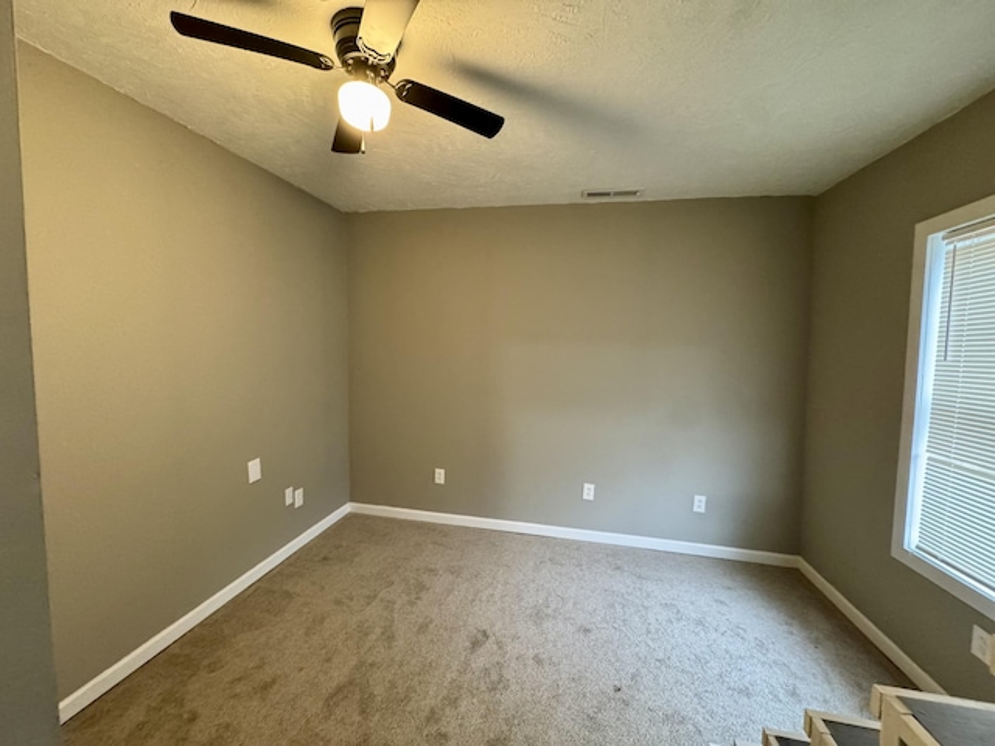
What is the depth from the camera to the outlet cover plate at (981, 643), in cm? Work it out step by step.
Edge pixels: (973, 625), (991, 665)
Real span across the line of sight ≈ 16.7 cm
Span in pixels = √((991 - 973)² + (665 - 625)²) = 44 px
Focal length ≈ 420 px
Distance from the camera = focal length · real span / span in pixels = 420 · 16.7 / 44 = 159.4 cm
